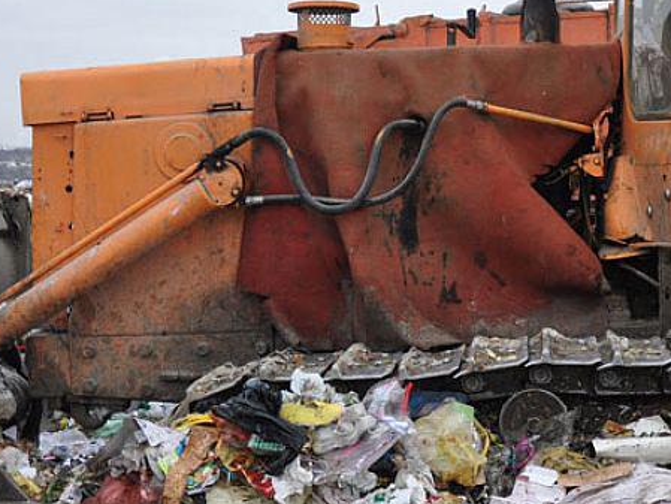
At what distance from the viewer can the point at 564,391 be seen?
3.75 metres

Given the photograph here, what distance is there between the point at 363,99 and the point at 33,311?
1.40 m

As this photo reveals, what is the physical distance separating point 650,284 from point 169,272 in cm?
171

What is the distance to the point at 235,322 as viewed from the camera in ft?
14.5

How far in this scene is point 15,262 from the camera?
273 inches

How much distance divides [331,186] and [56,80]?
4.22 feet

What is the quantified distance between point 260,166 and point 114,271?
0.64 meters

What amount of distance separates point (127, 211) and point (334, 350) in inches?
34.8

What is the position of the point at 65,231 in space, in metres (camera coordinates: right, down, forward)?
(-1.03, -0.08, 4.80)

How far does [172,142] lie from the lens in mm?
4612

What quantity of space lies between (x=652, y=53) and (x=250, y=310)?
1.68m

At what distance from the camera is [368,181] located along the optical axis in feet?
13.4

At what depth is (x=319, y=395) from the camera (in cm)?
370

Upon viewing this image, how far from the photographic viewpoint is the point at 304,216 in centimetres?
428

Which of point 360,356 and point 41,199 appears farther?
point 41,199

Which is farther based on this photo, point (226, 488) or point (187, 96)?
point (187, 96)

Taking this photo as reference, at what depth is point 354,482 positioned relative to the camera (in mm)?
3659

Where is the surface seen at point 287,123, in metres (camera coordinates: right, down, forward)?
(-0.16, -0.45, 4.29)

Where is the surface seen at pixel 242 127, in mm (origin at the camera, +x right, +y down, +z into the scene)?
(-334, -454, 4499)

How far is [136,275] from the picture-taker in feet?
14.6

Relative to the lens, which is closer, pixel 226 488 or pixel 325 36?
pixel 226 488
